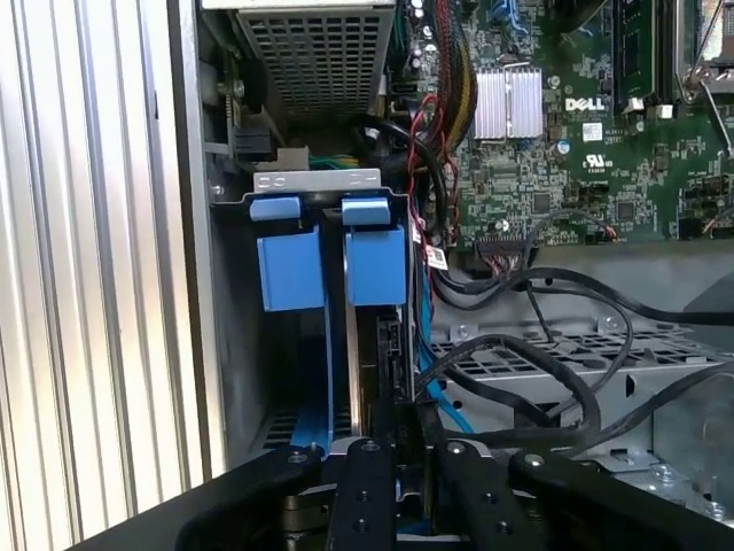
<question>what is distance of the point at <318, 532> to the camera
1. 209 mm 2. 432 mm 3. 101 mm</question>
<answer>3</answer>
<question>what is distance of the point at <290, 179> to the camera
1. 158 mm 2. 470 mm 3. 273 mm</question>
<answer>1</answer>
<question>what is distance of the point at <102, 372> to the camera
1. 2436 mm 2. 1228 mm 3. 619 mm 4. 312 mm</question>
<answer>4</answer>
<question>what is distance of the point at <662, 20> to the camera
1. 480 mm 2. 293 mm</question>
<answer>2</answer>
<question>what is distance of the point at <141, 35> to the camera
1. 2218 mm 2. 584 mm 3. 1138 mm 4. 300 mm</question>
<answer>4</answer>
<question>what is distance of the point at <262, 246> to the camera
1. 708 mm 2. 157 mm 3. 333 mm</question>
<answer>2</answer>
